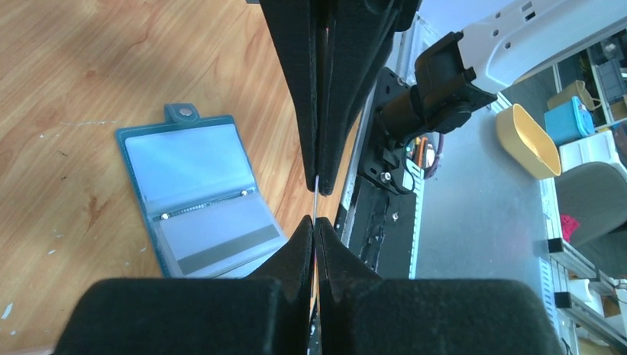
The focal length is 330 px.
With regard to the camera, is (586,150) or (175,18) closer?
(175,18)

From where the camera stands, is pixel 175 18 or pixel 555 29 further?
pixel 175 18

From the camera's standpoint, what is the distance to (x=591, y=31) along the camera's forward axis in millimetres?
264

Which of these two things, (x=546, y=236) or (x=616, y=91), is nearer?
(x=546, y=236)

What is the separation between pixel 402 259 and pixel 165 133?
0.970 feet

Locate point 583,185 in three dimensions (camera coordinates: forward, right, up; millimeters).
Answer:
(1338, 1121, -35)

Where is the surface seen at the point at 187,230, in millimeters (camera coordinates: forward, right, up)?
(256, -97, -41)

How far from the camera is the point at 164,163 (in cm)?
26.9

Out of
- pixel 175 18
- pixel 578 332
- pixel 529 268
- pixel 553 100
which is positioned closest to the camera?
pixel 175 18

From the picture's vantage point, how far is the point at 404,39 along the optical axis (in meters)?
0.576

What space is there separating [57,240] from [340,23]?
23.6 centimetres

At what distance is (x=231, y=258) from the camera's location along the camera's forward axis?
0.260 metres

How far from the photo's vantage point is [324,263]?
0.090 m

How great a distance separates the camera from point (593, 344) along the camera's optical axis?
664mm

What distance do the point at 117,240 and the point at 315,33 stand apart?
219 mm

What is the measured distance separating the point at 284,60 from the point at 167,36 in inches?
10.37

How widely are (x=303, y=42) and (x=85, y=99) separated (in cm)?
23.4

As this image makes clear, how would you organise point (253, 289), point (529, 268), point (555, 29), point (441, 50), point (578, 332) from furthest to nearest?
point (578, 332)
point (529, 268)
point (441, 50)
point (555, 29)
point (253, 289)

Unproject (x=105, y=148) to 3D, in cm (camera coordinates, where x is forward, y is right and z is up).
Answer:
(25.6, -16.1, 2.2)

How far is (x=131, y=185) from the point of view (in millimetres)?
256

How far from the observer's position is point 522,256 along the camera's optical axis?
1.907 ft

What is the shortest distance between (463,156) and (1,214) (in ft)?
1.911

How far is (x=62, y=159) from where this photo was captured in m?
0.238
